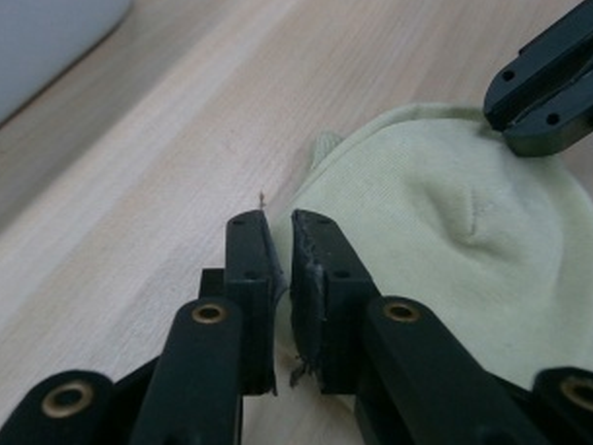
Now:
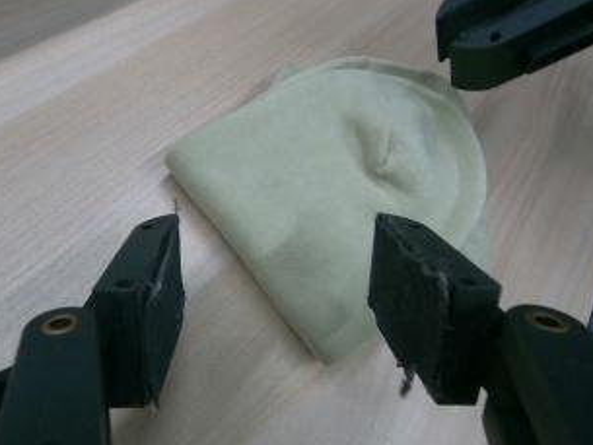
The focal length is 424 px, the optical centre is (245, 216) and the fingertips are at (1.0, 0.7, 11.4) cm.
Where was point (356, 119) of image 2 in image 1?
[425, 182]
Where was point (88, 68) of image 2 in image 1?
[112, 192]
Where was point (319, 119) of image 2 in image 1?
[379, 193]
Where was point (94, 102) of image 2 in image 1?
[126, 230]
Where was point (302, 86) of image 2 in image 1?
[349, 157]
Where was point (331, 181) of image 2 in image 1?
[411, 271]
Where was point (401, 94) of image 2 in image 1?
[471, 141]
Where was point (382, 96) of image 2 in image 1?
[448, 148]
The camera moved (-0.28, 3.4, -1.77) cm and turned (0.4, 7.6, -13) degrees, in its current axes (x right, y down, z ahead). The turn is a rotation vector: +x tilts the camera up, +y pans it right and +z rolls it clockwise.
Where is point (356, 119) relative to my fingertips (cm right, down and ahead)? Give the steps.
Match in image 1: (425, 182)
Lens distortion: small
With the camera's turn undone = (425, 182) rotated by (-0.4, -7.6, 13) degrees = (365, 220)
Shift in y = 220 - 119 = 101 px
Pixels from centre = 220 - 216 = 4 px
Depth = (focal length * move down - pixels from centre * move ahead) / shift = (424 * 3.4 - 4 * (-1.77)) / 101 = (1441.6 - (-7.08)) / 101 = 1448.68 / 101 = 14.3 cm
Right of the camera = (x - centre x) * depth / focal length = (356 - 245) * 14.3 / 424 = 3.7 cm
Down from the camera = (y - centre y) * depth / focal length = (119 - 216) * 14.3 / 424 = -3.3 cm
Offset = (right, down, depth) - fingertips = (3.7, -3.3, 14.3) - (1.0, 0.7, 11.4) = (2.7, -4.0, 2.9) cm
Between the fingers? no
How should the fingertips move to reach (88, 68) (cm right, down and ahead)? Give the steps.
Match in image 1: (112, 192)
Lens distortion: small
With the camera's turn undone = (112, 192) rotated by (-0.4, -7.6, 13) degrees = (57, 156)
Shift in y = 156 - 68 = 88 px
Pixels from centre = 156 - 216 = -60 px
Depth = (focal length * move down - pixels from centre * move ahead) / shift = (424 * 3.4 - (-60) * (-1.77)) / 88 = (1441.6 - 106.2) / 88 = 1335.4 / 88 = 15.2 cm
Right of the camera = (x - centre x) * depth / focal length = (88 - 245) * 15.2 / 424 = -5.6 cm
Down from the camera = (y - centre y) * depth / focal length = (68 - 216) * 15.2 / 424 = -5.3 cm
Offset = (right, down, depth) - fingertips = (-5.6, -5.3, 15.2) - (1.0, 0.7, 11.4) = (-6.6, -6.0, 3.8) cm
Between the fingers? no
